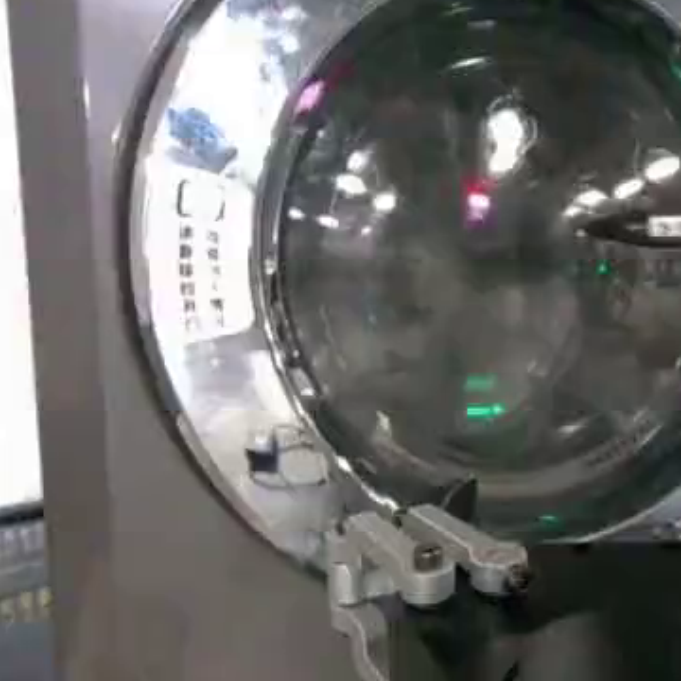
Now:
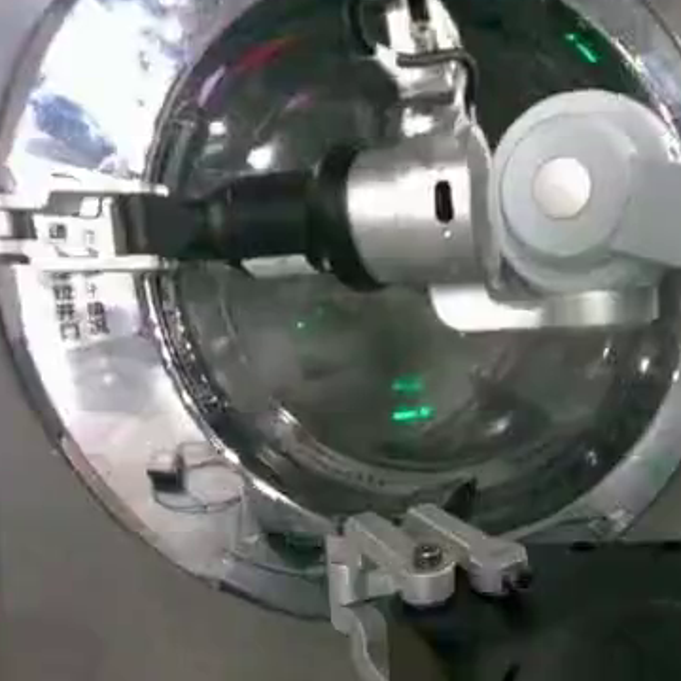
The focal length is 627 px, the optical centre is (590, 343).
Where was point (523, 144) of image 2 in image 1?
moved
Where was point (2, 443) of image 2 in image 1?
[113, 420]
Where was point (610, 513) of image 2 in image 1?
[675, 521]
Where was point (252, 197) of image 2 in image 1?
moved
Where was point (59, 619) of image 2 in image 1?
[157, 591]
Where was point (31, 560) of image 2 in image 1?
[134, 533]
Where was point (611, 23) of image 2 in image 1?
out of view
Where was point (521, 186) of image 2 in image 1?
moved
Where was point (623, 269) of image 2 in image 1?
moved
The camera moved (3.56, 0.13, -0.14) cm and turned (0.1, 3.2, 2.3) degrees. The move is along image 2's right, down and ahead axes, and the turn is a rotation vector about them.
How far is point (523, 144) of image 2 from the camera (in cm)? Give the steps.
Match in image 1: it moved, so can't triangulate
Estimated depth ≈ 24.9 cm
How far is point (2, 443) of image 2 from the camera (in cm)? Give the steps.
Match in image 1: (113, 420)
Lens distortion: small
With the camera's turn undone = (113, 420) rotated by (-0.1, -3.2, -2.3) degrees = (59, 445)
Disparity in x = 59 - 2 = 57 px
Pixels from centre = 59 - 590 = -531 px
Depth = (focal length * move right - pixels from centre * move ahead) / disparity = (627 * 3.56 - (-531) * (-0.14)) / 57 = (2232.12 - 74.34) / 57 = 2157.78 / 57 = 37.9 cm
